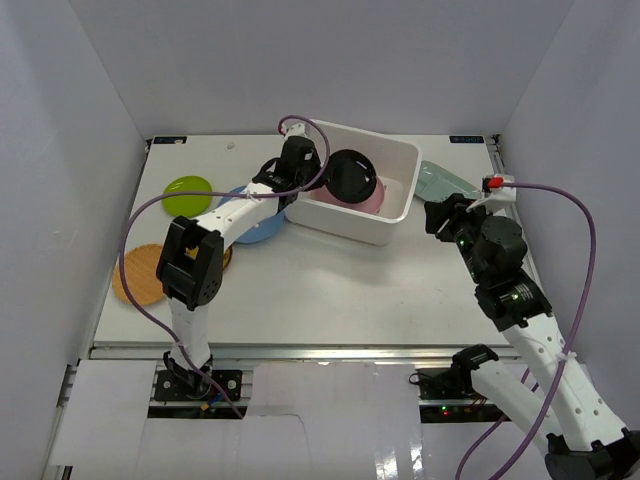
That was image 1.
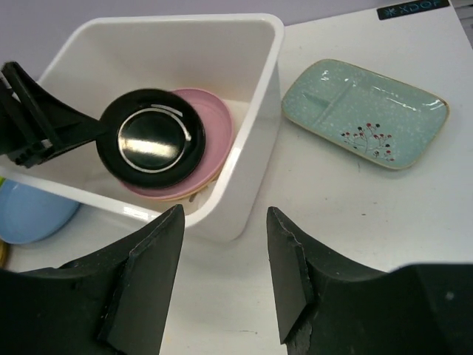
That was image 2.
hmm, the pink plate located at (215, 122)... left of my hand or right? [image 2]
Left
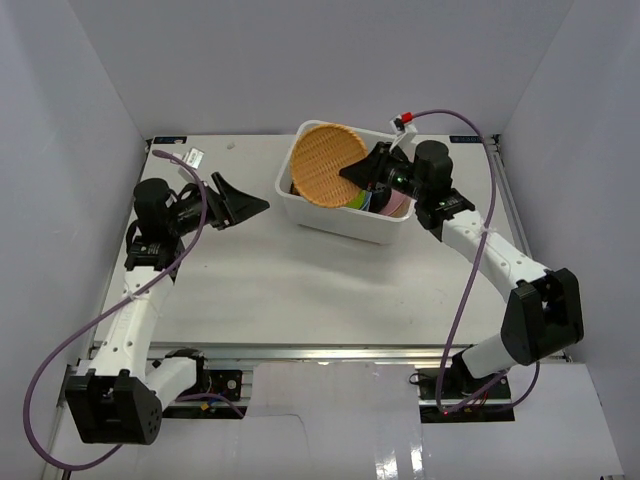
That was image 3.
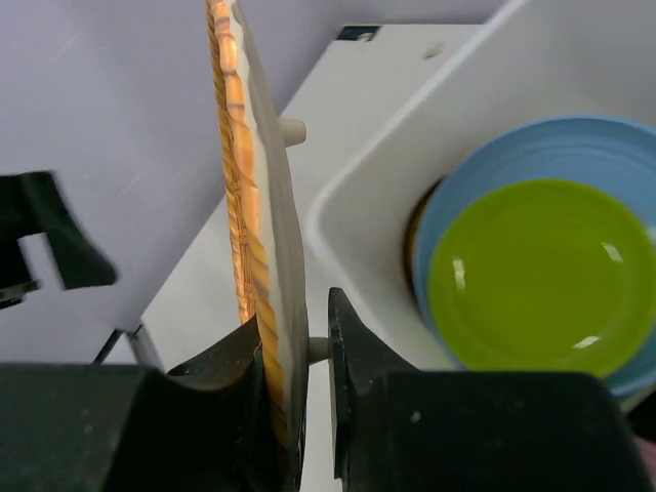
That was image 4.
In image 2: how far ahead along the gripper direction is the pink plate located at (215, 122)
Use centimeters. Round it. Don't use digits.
Twenty-seven centimetres
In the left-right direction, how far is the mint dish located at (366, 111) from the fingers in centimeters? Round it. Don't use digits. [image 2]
Twenty centimetres to the right
